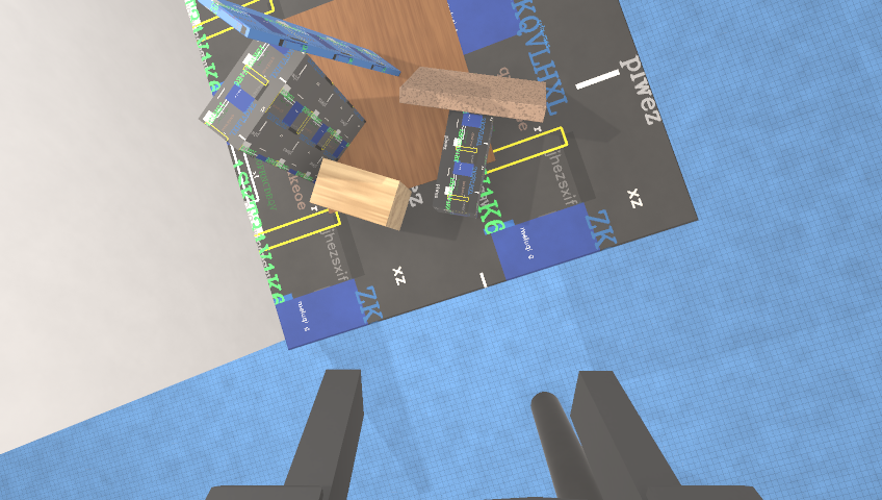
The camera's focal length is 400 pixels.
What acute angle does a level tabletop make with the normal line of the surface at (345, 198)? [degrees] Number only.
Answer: 90
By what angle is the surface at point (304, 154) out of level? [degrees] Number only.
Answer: 90
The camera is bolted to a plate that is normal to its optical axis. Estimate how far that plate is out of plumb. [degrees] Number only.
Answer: 83
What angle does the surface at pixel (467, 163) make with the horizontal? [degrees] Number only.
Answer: 0
